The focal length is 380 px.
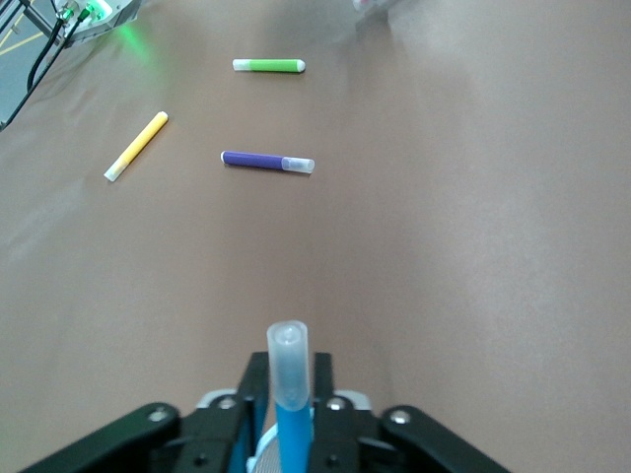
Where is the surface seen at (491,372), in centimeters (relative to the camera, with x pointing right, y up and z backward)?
(11.9, -9.3, -26.1)

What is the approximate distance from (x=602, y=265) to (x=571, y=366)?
0.254 ft

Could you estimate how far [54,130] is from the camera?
72.0 centimetres

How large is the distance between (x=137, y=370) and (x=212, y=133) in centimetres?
31.5

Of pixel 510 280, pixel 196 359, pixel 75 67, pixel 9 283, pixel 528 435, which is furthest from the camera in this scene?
pixel 75 67

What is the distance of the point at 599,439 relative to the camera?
0.223 m

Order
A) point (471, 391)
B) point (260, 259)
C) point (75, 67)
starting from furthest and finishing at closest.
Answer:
point (75, 67)
point (260, 259)
point (471, 391)

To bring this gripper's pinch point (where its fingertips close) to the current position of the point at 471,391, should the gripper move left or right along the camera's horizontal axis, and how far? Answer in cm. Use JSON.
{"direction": "right", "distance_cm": 11.6}

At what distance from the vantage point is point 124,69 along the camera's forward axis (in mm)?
743

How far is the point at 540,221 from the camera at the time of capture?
30.0cm

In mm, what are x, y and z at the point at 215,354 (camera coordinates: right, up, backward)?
(-94, -106, -348)

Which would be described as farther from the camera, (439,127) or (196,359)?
(439,127)

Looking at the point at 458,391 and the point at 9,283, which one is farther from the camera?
the point at 9,283

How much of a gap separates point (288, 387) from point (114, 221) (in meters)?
0.449

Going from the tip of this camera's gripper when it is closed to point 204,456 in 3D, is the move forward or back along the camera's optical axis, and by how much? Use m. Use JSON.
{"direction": "back", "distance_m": 0.076}

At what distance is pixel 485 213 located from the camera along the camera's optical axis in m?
0.321

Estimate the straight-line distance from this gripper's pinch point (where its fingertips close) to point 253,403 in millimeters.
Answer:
35

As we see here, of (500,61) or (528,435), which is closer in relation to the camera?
(528,435)

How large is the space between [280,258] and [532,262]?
0.218m

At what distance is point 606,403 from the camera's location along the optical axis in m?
0.230

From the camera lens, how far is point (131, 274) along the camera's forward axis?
17.42 inches

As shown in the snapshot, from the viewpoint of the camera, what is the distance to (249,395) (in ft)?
0.421

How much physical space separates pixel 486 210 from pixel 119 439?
12.03 inches

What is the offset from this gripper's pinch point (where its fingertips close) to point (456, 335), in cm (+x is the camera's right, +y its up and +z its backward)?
(11.4, -1.2, -11.7)

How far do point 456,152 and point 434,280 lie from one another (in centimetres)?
13.4

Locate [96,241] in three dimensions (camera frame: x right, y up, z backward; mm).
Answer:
(-291, -5, -498)

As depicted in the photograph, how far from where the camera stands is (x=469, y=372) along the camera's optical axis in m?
0.266
